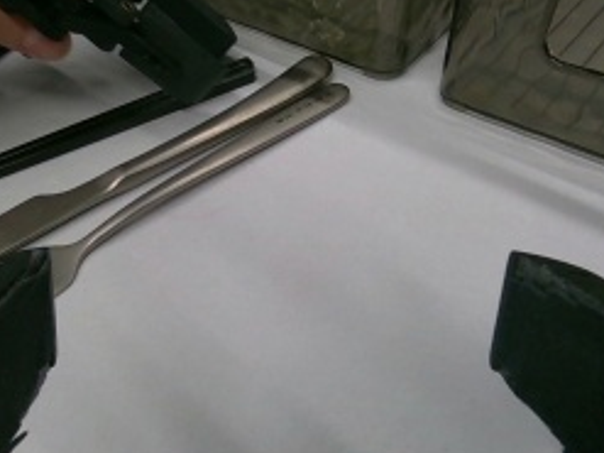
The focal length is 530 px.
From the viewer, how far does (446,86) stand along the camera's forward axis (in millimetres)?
222

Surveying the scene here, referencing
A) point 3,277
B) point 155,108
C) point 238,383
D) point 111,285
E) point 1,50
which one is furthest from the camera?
point 1,50

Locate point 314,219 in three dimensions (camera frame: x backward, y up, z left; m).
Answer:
(-0.189, 0.003, -0.004)

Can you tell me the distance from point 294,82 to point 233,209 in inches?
2.82

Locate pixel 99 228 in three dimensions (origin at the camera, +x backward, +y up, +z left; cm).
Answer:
(-18.5, -0.1, 7.4)

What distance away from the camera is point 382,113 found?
0.735ft

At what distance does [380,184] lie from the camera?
0.651 feet

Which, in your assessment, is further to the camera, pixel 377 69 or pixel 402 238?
pixel 377 69

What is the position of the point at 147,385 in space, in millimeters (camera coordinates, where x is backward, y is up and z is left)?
(-149, -46, 45)

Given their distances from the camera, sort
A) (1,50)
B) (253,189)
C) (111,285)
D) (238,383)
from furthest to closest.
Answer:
(1,50), (253,189), (111,285), (238,383)

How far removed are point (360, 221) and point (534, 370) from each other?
10.1 centimetres

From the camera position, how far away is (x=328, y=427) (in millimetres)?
142

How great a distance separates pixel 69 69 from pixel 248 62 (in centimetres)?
9.4

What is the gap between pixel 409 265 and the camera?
6.90 inches

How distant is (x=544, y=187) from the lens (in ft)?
0.64

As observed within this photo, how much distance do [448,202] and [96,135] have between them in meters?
0.14

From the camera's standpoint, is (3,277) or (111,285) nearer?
(3,277)

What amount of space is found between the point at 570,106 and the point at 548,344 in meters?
0.14

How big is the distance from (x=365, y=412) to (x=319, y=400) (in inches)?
0.49

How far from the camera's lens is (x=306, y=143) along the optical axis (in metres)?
0.21

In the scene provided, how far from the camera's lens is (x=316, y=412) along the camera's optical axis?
0.14 metres

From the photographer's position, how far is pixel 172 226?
189 millimetres
